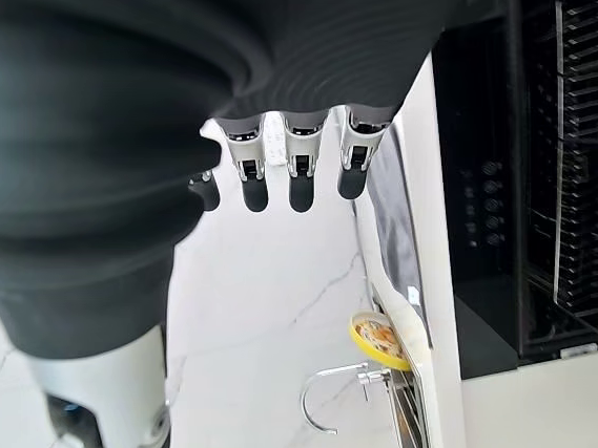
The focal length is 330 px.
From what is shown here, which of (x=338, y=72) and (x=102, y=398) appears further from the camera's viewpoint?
(x=338, y=72)

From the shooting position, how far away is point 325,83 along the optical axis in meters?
0.085

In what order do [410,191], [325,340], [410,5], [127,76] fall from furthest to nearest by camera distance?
[325,340] > [410,191] > [410,5] > [127,76]

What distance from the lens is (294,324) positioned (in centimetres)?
96.7

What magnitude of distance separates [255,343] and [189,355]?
0.667ft

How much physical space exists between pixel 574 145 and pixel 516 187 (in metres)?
0.083

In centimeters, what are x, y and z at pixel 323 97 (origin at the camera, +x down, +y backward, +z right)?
(-3.3, -9.0, 0.6)

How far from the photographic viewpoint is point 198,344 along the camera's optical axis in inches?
38.06

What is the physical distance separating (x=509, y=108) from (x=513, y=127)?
0.023 meters

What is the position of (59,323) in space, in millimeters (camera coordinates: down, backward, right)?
(17, -55, -41)

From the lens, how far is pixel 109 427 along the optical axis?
6.1 cm

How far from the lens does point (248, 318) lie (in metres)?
0.958

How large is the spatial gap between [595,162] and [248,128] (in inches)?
19.43

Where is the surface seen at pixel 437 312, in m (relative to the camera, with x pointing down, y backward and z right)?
(0.111, -0.416, 0.173)

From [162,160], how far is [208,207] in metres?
0.106

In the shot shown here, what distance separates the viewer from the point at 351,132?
0.135 metres

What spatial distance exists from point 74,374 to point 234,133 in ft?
0.351

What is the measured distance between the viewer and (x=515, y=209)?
443 mm

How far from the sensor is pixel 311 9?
0.223ft

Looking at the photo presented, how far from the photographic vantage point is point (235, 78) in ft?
0.229

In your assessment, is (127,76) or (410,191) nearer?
(127,76)

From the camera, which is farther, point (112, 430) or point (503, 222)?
point (503, 222)

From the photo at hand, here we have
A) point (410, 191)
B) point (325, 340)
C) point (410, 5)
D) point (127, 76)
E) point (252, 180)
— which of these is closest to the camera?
point (127, 76)
